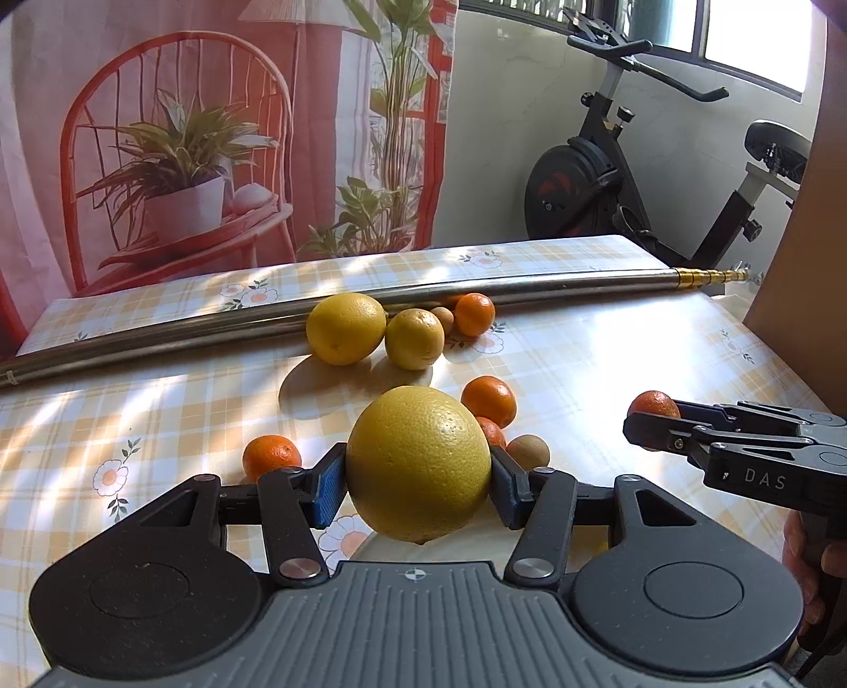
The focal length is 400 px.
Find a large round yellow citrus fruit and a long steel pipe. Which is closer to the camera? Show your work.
Large round yellow citrus fruit: pixel (419, 459), depth: about 11.3 cm
Long steel pipe: pixel (286, 316), depth: about 31.1 cm
Depths: 11.3 < 31.1
Answer: large round yellow citrus fruit
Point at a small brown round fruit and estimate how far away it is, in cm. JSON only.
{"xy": [528, 450], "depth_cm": 22.5}
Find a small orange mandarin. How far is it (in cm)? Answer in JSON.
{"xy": [269, 452], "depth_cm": 20.3}
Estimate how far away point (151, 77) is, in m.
0.33
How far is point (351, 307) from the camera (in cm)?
27.8
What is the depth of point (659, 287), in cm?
43.6
